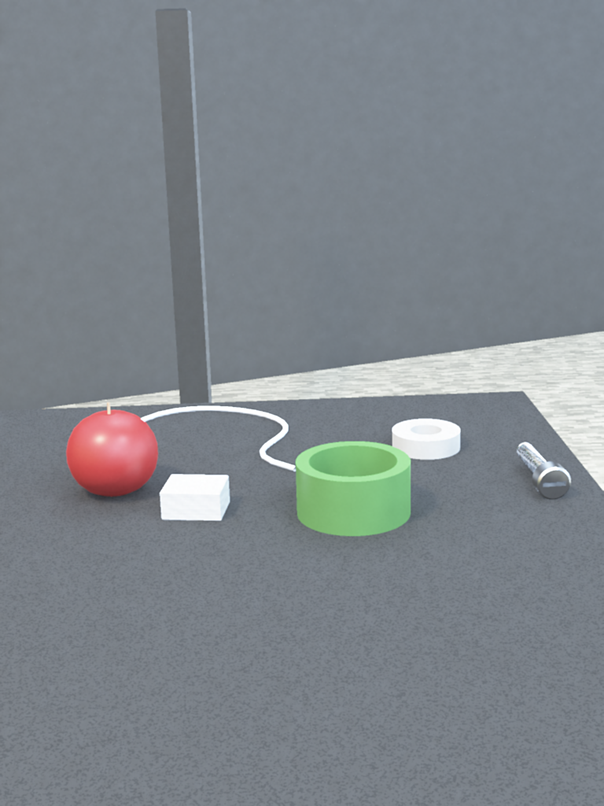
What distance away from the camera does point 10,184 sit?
345.0 centimetres

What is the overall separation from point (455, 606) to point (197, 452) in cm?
39.9

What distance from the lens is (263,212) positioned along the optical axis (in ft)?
12.45

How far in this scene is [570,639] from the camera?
73.5cm

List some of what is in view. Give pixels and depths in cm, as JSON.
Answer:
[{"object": "block", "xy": [195, 497], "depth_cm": 93.5}]

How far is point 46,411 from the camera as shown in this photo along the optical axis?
125.1 cm

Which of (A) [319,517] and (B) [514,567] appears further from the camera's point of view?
(A) [319,517]

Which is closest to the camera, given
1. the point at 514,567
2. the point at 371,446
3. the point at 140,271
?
the point at 514,567

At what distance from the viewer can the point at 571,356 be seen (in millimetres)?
4138

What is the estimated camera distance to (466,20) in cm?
388.8

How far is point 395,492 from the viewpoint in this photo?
90.5 cm

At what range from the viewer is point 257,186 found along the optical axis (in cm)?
376.0

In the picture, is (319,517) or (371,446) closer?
(319,517)

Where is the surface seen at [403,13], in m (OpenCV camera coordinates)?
(0.353, -1.349, 3.793)

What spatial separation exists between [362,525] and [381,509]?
0.02 metres

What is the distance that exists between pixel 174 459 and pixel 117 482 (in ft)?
0.42

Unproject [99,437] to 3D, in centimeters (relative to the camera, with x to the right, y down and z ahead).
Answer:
(-17.8, 3.0, 96.2)

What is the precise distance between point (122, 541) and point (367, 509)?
20.4 centimetres
